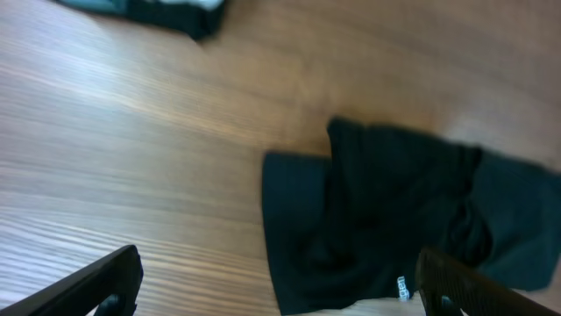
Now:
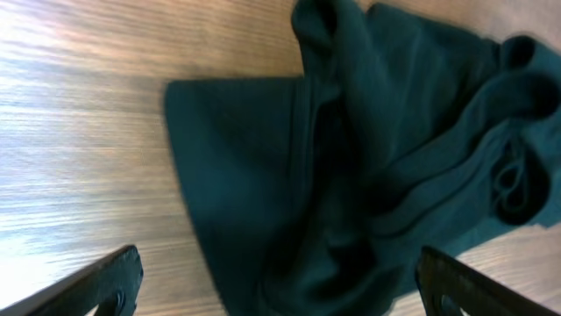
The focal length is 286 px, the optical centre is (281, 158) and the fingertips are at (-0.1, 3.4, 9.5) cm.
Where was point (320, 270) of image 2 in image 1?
[318, 253]
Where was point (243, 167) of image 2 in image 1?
[293, 196]
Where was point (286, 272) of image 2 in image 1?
[302, 250]
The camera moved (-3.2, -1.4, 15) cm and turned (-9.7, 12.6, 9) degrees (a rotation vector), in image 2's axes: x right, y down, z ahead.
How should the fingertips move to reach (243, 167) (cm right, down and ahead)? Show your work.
Match in image 1: (293, 196)
Lens distortion: small
Corrected for the turn = (293, 196) rotated by (9.7, -12.6, -9) degrees = (232, 150)
Disparity in y = 150 - 167 = -17 px
Pixels from centre = 150 - 158 = -8 px
Depth = (focal length × move down - pixels from centre × move ahead) / disparity = (286 × (-1.4) - (-8) × 15) / (-17) = (-400.4 - (-120)) / (-17) = -280.4 / (-17) = 16.5 cm
Right of the camera = (x - centre x) × depth / focal length = (243 - 281) × 16.5 / 286 = -2.2 cm
Down from the camera = (y - centre y) × depth / focal length = (167 - 158) × 16.5 / 286 = 0.5 cm
Offset = (right, down, depth) - fingertips = (-2.2, 0.5, 16.5) - (-0.1, 3.4, 9.5) = (-2.1, -2.9, 7.0) cm
Between the fingers? no
